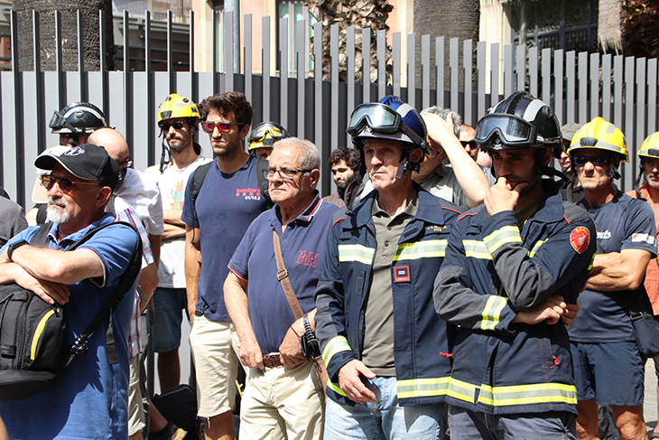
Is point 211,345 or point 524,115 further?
point 211,345

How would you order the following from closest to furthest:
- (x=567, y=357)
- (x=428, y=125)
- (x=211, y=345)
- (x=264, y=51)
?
1. (x=567, y=357)
2. (x=428, y=125)
3. (x=211, y=345)
4. (x=264, y=51)

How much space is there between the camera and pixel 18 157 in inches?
232

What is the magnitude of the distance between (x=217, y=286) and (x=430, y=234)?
1.91 metres

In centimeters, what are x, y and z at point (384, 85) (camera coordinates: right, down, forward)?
(57, -141, 674)

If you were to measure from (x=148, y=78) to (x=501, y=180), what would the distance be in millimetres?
3970

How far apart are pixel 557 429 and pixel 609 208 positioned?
2.03 metres

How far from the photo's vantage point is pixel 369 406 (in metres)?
2.83

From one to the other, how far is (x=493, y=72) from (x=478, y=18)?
3.06m

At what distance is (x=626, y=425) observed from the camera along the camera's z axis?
3.97 metres

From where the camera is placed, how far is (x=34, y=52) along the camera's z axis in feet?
18.8

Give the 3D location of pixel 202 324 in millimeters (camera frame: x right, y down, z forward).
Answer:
(-863, 712, 4367)

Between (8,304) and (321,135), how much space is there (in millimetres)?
4235

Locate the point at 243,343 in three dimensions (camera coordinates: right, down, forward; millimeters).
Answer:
(-485, 696, 3613)

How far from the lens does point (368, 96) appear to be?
22.0ft

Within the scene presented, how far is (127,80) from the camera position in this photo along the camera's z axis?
18.9ft

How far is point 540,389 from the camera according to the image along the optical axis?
2469 mm

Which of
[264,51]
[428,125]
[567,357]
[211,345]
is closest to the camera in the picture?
[567,357]

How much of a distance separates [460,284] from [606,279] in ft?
5.49

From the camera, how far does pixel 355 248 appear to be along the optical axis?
2938 millimetres

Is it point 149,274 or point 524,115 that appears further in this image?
point 149,274

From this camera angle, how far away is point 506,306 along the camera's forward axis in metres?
2.54

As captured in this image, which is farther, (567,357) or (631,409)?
(631,409)
